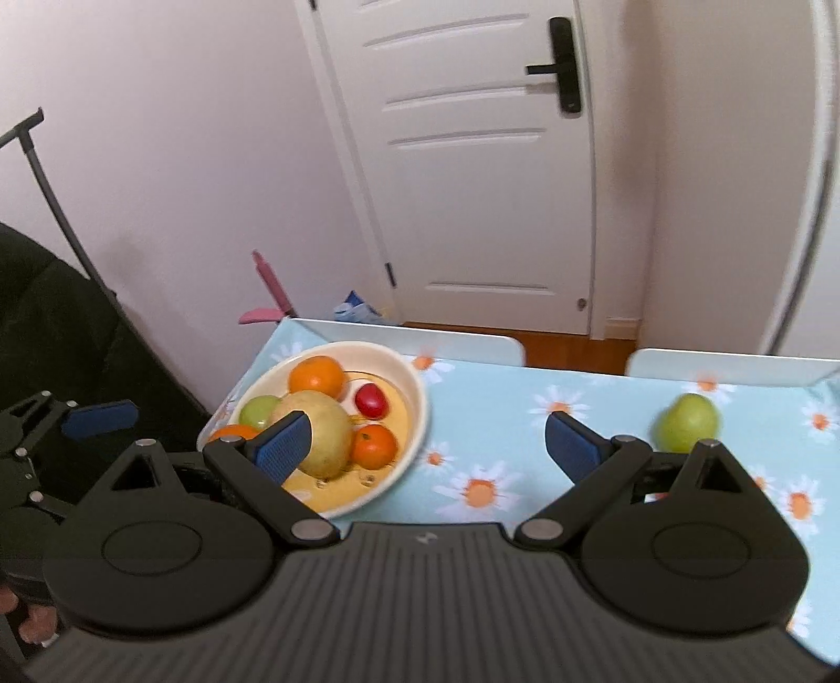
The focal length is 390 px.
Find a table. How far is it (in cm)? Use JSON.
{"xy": [499, 409], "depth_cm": 34.5}
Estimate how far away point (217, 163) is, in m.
0.791
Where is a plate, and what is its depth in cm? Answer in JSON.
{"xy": [418, 415], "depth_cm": 32.1}
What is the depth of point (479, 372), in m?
0.381
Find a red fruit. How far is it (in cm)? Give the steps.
Pixel: (370, 401)
Edge pixels: (361, 386), (381, 418)
Apparent size = sqrt((381 - 361)**2 + (418 - 386)**2) = 38 px
Actual size ~ 3.4 cm
Depth = focal length * actual size / apparent size = 390 * 3.4 / 38 = 34.9 cm
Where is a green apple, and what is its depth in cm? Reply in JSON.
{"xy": [687, 424], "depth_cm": 23.8}
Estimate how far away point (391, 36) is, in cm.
92.2
